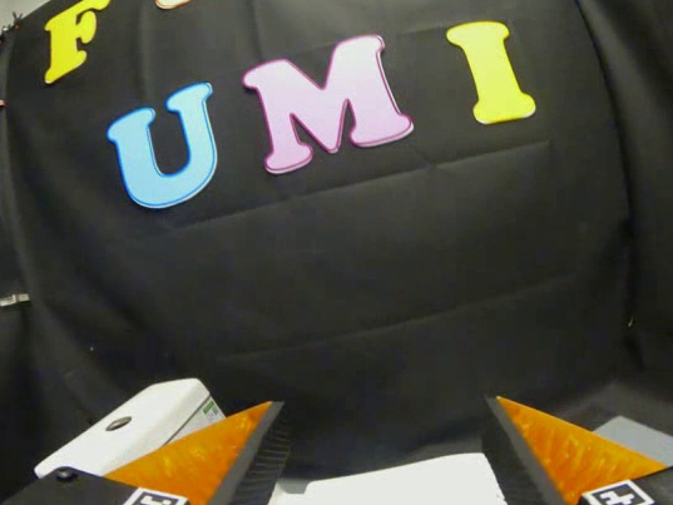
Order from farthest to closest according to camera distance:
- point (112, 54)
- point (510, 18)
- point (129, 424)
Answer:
point (112, 54), point (510, 18), point (129, 424)

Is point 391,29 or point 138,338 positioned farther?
point 138,338

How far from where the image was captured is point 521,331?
0.931 metres

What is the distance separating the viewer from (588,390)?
95.0cm

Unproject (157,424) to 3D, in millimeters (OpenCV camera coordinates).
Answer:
(-249, 266, 476)

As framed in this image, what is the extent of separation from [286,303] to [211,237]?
26.0 centimetres

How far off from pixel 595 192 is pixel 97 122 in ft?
4.663

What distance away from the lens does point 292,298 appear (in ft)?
3.199

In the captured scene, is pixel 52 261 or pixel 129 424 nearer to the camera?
pixel 129 424

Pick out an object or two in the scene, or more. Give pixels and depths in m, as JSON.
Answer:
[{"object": "tank", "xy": [138, 426], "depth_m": 0.469}]

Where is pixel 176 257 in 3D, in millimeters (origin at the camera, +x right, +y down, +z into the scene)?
(-411, 18, 995)

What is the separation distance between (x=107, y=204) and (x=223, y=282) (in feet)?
1.431

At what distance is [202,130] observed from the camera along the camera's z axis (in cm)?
97.8

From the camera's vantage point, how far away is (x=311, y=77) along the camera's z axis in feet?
3.094

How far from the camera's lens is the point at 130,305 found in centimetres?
103.1

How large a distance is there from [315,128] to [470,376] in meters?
0.798

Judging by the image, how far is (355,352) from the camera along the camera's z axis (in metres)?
0.977

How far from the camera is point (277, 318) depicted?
38.91 inches
